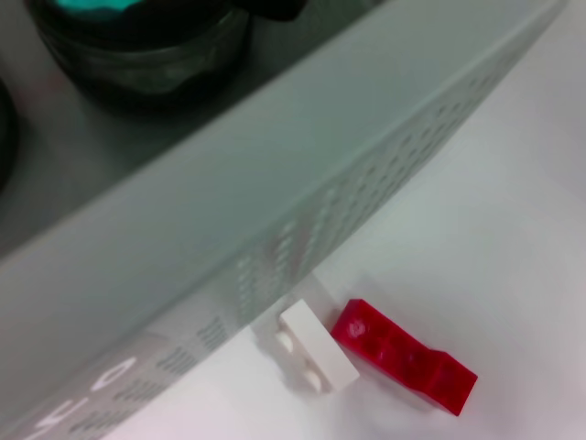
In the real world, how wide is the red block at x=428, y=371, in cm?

1.5 cm or so.

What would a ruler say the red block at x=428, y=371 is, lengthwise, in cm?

I'd put the red block at x=428, y=371 at 4.8 cm.

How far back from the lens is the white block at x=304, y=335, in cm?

The camera is 18.1 cm from the white block at x=304, y=335.

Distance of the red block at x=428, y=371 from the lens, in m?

Estimated at 0.185 m.

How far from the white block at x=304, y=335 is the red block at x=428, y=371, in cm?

About 4.3 cm.

